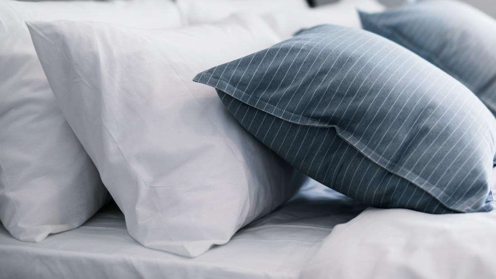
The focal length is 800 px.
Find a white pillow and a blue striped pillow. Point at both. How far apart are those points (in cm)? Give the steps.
White pillow: pixel (164, 128), depth: about 125.5 cm
Blue striped pillow: pixel (366, 119), depth: about 121.9 cm
Offset across the image: about 31.7 cm
Depth offset = 125.5 - 121.9 = 3.6 cm
Total distance = sqrt(offset across the image^2 + depth offset^2) = sqrt(31.7^2 + 3.6^2) = 31.9 cm
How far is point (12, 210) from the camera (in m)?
1.27
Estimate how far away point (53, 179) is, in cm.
129.6
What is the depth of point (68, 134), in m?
1.32
